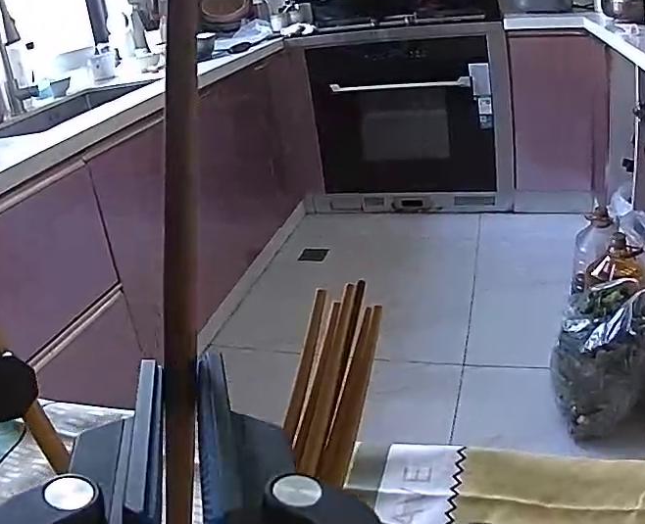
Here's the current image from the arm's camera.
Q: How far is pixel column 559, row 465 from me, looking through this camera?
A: 15 inches
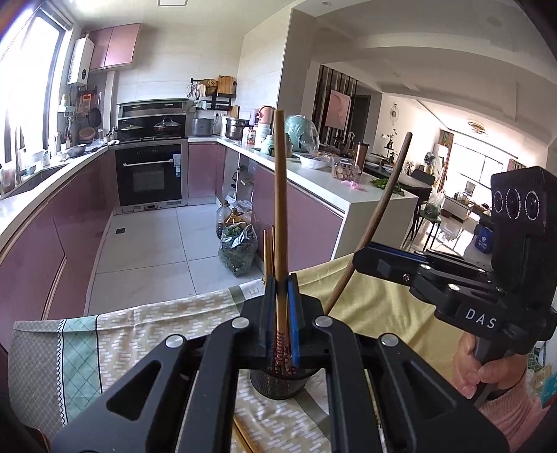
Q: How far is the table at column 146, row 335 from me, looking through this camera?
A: 11 inches
